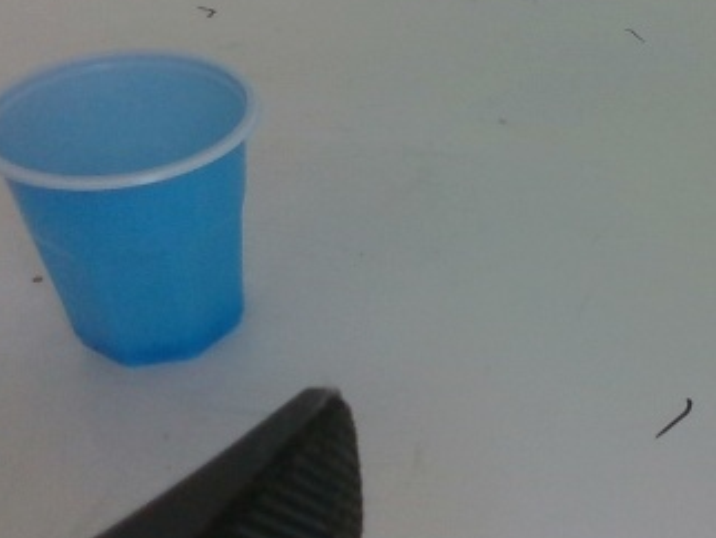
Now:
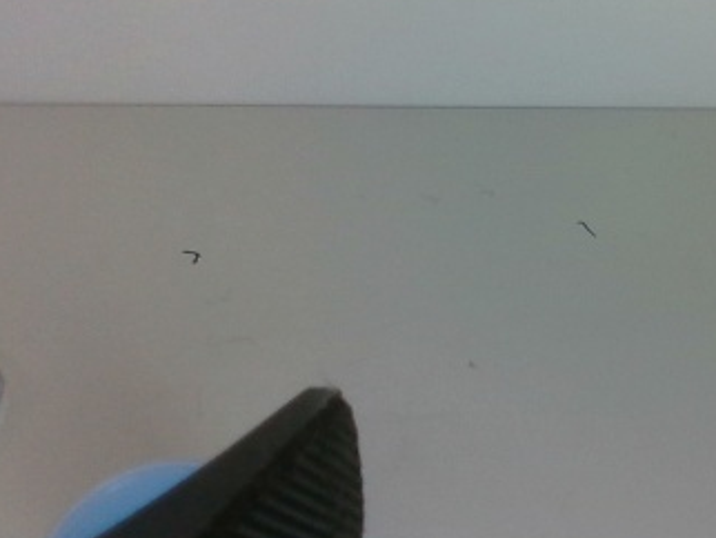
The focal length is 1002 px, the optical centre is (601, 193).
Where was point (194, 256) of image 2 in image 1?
[209, 12]
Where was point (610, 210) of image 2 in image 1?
[660, 21]
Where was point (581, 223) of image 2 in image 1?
[628, 27]
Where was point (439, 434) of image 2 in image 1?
[459, 165]
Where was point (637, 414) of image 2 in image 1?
[682, 171]
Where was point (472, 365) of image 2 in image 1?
[501, 117]
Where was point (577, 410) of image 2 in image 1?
[615, 162]
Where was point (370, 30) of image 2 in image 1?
out of view
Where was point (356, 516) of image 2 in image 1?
on the gripper
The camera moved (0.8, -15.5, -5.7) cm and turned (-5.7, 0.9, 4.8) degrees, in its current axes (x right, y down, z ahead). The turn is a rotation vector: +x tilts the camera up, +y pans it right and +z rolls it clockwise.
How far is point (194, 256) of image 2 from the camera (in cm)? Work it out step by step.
In image 1: (209, 12)
Lens distortion: small
With the camera's turn undone = (209, 12) rotated by (5.7, -0.9, -4.8) degrees = (164, -59)
Disparity in y = -59 − 256 = -315 px
Pixels from centre = -59 − 193 = -252 px
Depth = (focal length × move down − pixels from centre × move ahead) / disparity = (1002 × (-15.5) − (-252) × (-5.7)) / (-315) = (-15531 − 1436.4) / (-315) = -16967.4 / (-315) = 53.9 cm
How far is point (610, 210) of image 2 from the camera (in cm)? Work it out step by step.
In image 1: (660, 21)
Lens distortion: small
With the camera's turn undone = (660, 21) rotated by (5.7, -0.9, -4.8) degrees = (626, -87)
Disparity in y = -87 − 210 = -297 px
Pixels from centre = -87 − 193 = -280 px
Depth = (focal length × move down − pixels from centre × move ahead) / disparity = (1002 × (-15.5) − (-280) × (-5.7)) / (-297) = (-15531 − 1596) / (-297) = -17127 / (-297) = 57.7 cm
